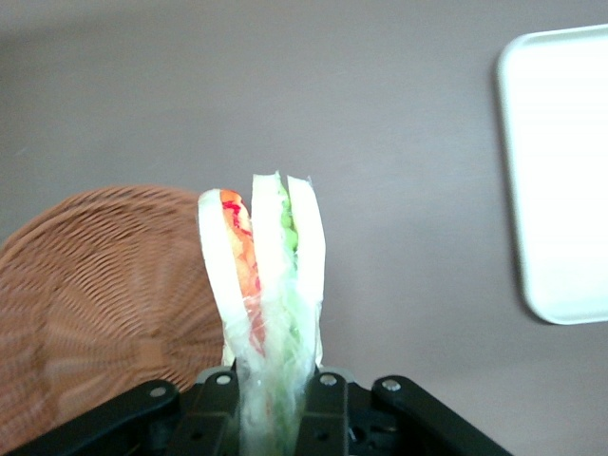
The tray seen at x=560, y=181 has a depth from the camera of 338 millimeters.
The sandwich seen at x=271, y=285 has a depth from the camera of 135 millimeters.
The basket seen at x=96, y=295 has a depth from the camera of 337 millimeters.
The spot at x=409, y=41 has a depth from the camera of 348 millimeters.
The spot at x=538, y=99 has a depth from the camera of 340 millimeters.
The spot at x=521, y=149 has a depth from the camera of 339 millimeters.
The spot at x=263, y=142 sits 349 millimeters from the camera.
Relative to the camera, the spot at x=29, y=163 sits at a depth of 355 millimeters.
